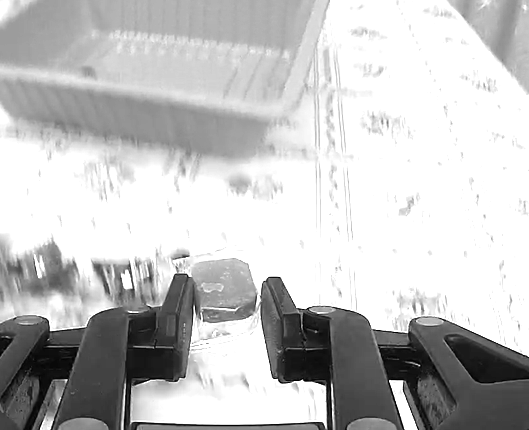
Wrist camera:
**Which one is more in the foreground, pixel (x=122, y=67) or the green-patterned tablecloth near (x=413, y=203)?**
It looks like the green-patterned tablecloth near (x=413, y=203) is nearer.

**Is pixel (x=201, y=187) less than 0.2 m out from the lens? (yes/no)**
no

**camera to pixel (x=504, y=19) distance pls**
Roughly 0.755 m from the viewpoint.

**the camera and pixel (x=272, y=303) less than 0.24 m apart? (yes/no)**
yes

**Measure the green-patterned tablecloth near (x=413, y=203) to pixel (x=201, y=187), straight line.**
The distance is about 0.137 m.

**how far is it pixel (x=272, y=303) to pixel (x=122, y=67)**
Approximately 0.365 m.

